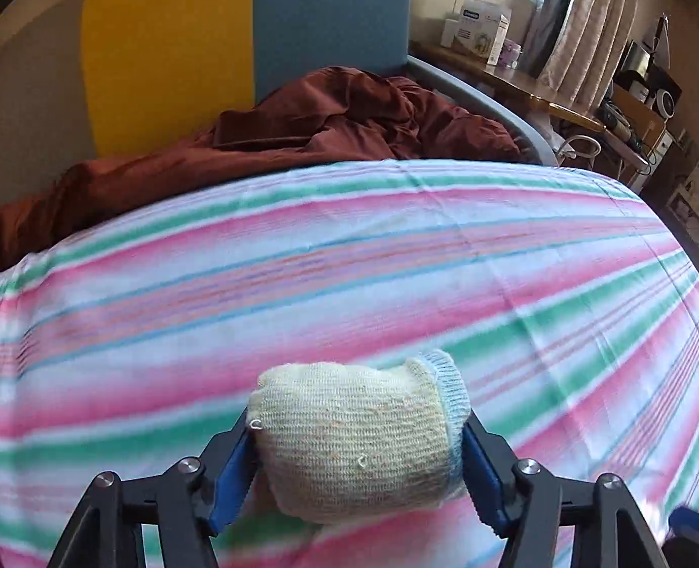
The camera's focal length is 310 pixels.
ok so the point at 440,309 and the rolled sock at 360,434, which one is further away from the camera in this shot point at 440,309
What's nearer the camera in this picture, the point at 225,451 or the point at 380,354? point at 225,451
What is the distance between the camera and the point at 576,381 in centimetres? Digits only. 14.5
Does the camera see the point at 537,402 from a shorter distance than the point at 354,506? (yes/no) No
